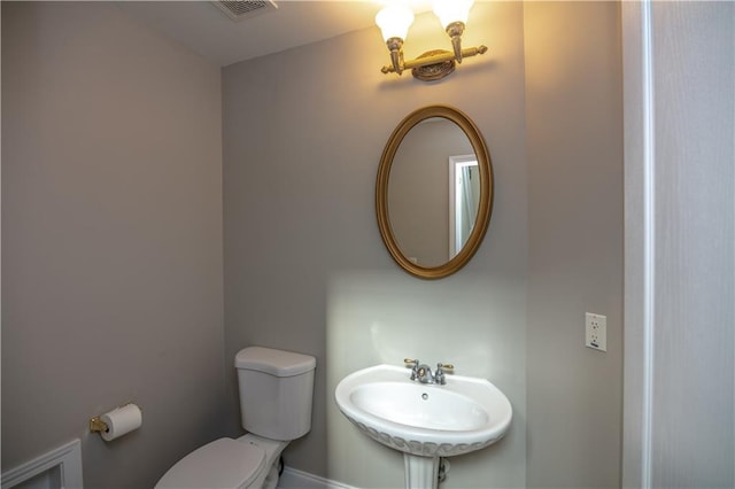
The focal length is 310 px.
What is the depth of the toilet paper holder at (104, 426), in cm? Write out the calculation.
Edge pixels: (89, 431), (141, 411)
True size: about 23.4 cm
Size in pixels = sqrt((141 - 89)^2 + (431 - 411)^2) = 56 px
Depth = focal length * true size / size in pixels = 310 * 23.4 / 56 = 129.5 cm
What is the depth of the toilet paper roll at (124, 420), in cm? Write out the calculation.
Edge pixels: (100, 434), (142, 415)
True size: about 19.4 cm
Size in pixels = sqrt((142 - 100)^2 + (434 - 415)^2) = 46 px
Depth = focal length * true size / size in pixels = 310 * 19.4 / 46 = 130.7 cm
